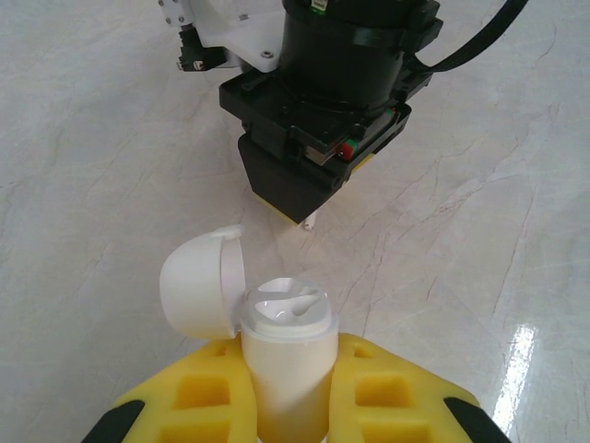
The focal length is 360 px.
Operator: How far back from the lens is point [419, 171]?
A: 1.28 m
B: 2.77 m
C: 0.27 m
D: 0.59 m
Robot: C
Operator: Estimate the camera's range to point [18, 196].
A: 0.52 m
B: 0.27 m
Robot: B
Operator: Camera-to-point [277, 37] range?
A: 0.35 m
B: 0.18 m
Robot: B
Operator: Estimate the camera's range to the open charging case at pixel [280, 341].
A: 0.07 m
B: 0.04 m
Robot: A
Operator: At what distance from the camera does point [521, 348] appear?
A: 0.34 m
B: 0.21 m
Robot: B
Operator: Please determine how far apart point [521, 348] and point [38, 97] are.
A: 0.20 m
B: 0.43 m
Robot: B
